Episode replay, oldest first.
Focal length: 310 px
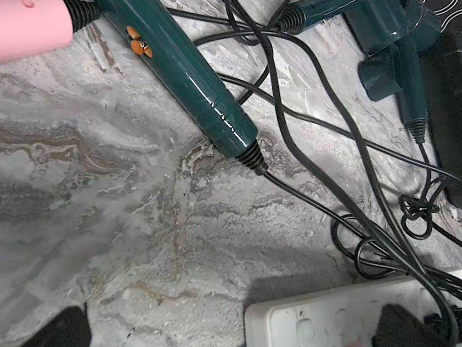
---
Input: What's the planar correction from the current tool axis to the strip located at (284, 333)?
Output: 31 millimeters to the right, 100 millimeters down
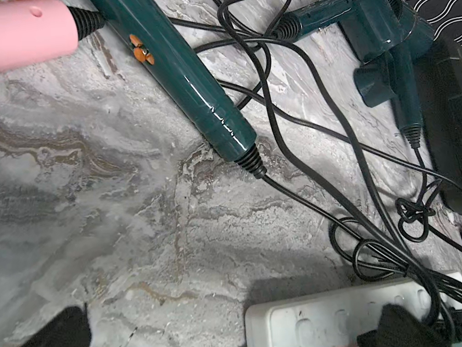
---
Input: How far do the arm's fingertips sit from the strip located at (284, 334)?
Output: 127 millimeters
